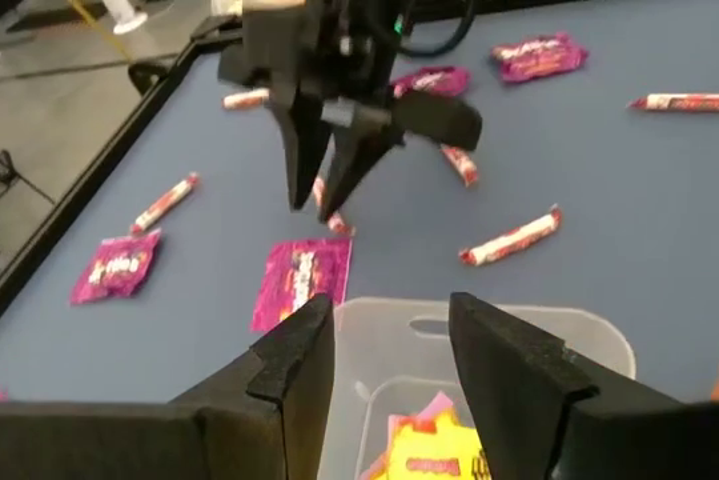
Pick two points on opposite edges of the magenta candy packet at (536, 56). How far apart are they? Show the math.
Actual span ≈ 7.8 cm
Endpoints: (500, 65), (581, 47)
Span in pixels = √((581 - 500)² + (65 - 47)²) = 83 px
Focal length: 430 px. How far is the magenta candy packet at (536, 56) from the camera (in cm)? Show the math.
Depth = focal length × actual span / span in pixels = 430 × 7.8 / 83 = 40.4 cm
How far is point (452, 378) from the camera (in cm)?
26.1
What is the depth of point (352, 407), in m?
0.27
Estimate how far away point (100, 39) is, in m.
3.48
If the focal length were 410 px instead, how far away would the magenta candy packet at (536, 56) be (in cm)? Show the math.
Depth = focal length × actual span / span in pixels = 410 × 7.8 / 83 = 38.5 cm
